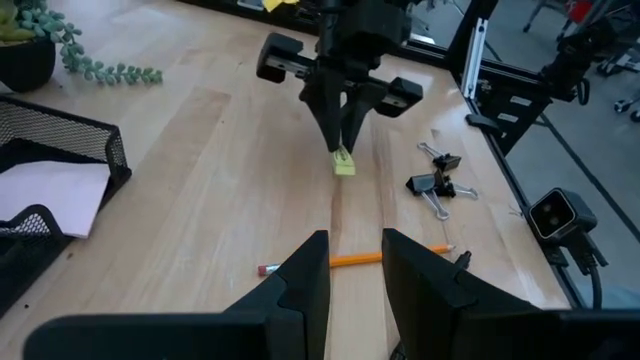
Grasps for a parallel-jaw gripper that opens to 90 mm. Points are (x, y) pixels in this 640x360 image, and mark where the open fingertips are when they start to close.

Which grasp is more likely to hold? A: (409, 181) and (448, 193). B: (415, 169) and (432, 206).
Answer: B

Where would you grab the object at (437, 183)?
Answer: [[418, 173], [439, 202]]

